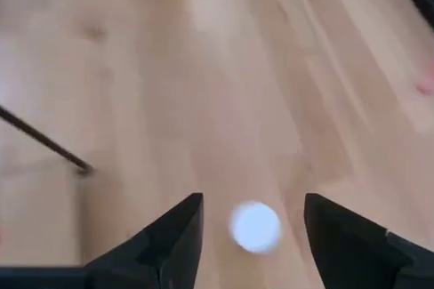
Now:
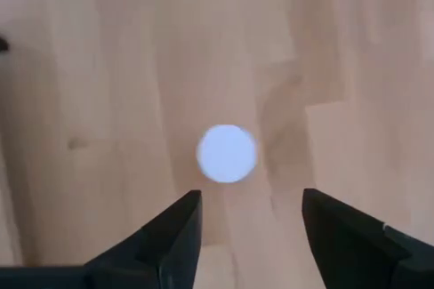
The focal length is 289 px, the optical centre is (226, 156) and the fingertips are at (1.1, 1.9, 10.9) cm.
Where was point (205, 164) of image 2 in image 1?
[238, 234]
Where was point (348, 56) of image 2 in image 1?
[347, 141]
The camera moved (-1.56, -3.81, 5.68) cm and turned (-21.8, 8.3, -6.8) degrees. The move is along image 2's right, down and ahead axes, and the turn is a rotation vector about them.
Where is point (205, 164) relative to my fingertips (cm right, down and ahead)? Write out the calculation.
Match in image 1: (238, 234)
Lens distortion: small
Without the rotation = (238, 234) rotated by (21.8, -8.3, 6.8) degrees = (193, 121)
Disparity in y = 121 - 164 = -43 px
Pixels from centre = 121 - 156 = -35 px
Depth = (focal length · move down - pixels from centre · move ahead) / disparity = (289 · (-3.81) - (-35) · 5.68) / (-43) = (-1101.09 - (-198.8)) / (-43) = -902.29 / (-43) = 21.0 cm
Right of the camera = (x - centre x) · depth / focal length = (205 - 226) · 21.0 / 289 = -1.5 cm
Down from the camera = (y - centre y) · depth / focal length = (164 - 156) · 21.0 / 289 = 0.6 cm
Offset = (right, down, depth) - fingertips = (-1.5, 0.6, 21.0) - (1.1, 1.9, 10.9) = (-2.6, -1.3, 10.1) cm
Would the fingertips close on that exact spot? no
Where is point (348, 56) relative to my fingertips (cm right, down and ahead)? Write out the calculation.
Match in image 1: (347, 141)
Lens distortion: small
Without the rotation = (347, 141) rotated by (21.8, -8.3, 6.8) degrees = (316, 40)
Disparity in x = 316 - 348 = -32 px
Pixels from centre = 316 - 226 = 90 px
Depth = (focal length · move right - pixels from centre · move ahead) / disparity = (289 · (-1.56) - 90 · 5.68) / (-32) = (-450.84 - 511.2) / (-32) = -962.04 / (-32) = 30.1 cm
Right of the camera = (x - centre x) · depth / focal length = (348 - 226) · 30.1 / 289 = 12.7 cm
Down from the camera = (y - centre y) · depth / focal length = (56 - 156) · 30.1 / 289 = -10.4 cm
Offset = (right, down, depth) - fingertips = (12.7, -10.4, 30.1) - (1.1, 1.9, 10.9) = (11.6, -12.3, 19.2) cm
Would the fingertips close on that exact spot? no
